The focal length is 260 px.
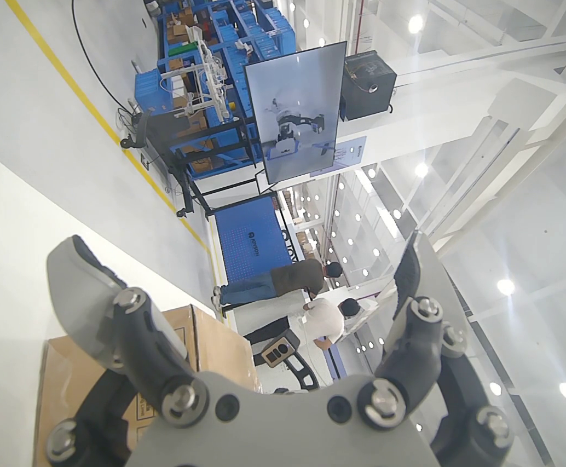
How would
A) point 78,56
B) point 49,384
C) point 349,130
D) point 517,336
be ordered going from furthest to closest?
point 517,336
point 349,130
point 78,56
point 49,384

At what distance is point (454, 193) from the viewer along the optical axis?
15.114ft

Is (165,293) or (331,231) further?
(331,231)

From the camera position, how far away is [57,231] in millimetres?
320

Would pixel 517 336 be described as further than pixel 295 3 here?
No

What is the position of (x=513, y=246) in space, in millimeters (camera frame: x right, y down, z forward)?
(3912, 229, 4265)

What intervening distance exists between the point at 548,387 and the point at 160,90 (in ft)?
22.21

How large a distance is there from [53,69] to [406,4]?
4.91 meters

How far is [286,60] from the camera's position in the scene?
5.974 feet

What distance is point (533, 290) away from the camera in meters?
4.02

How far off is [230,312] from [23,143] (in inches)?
104.57

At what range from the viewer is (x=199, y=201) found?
3.60 m

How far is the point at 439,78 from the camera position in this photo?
131.87 inches

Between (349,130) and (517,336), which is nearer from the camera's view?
(349,130)

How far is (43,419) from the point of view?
0.23 meters

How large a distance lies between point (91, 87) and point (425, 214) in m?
5.65

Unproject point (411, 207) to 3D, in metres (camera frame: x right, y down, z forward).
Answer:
(2.782, -0.553, 5.578)

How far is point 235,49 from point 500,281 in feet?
19.07

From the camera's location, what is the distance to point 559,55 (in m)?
3.39

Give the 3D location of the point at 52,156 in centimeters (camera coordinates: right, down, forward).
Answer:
(-107.6, -35.5, 116.4)

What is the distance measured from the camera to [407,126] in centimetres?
342.0

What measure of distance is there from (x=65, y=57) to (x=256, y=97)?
1.23 metres

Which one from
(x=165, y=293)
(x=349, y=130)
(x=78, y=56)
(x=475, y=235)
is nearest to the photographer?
(x=165, y=293)
